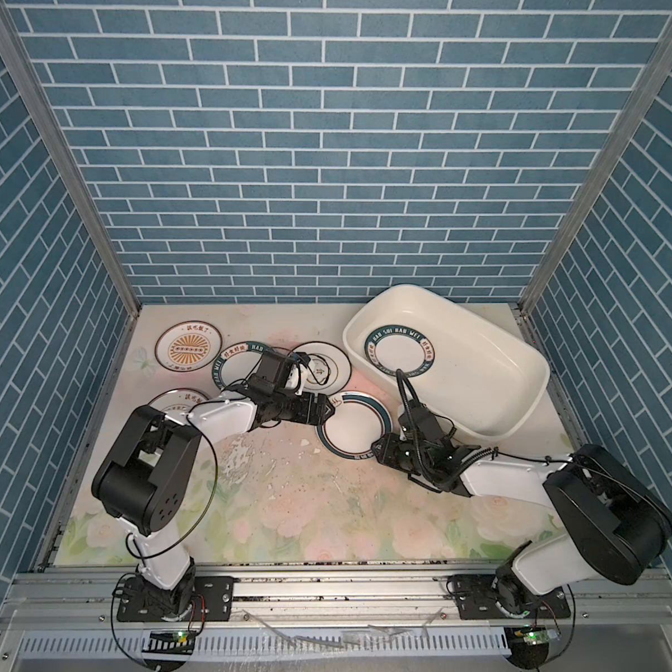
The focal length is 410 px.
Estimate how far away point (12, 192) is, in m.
0.78
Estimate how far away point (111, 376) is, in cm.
113.2
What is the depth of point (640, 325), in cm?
84.1
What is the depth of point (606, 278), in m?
0.94
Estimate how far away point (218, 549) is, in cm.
81.1
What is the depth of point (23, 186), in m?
0.81
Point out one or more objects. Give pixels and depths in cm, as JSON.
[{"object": "aluminium base rail", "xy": [63, 614], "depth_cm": 74.7}]
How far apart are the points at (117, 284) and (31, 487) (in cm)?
58.3
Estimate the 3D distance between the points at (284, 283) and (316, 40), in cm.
60.2
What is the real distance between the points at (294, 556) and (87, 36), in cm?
105.0
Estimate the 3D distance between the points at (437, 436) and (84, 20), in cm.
97.1
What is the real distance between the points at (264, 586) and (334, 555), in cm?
14.2
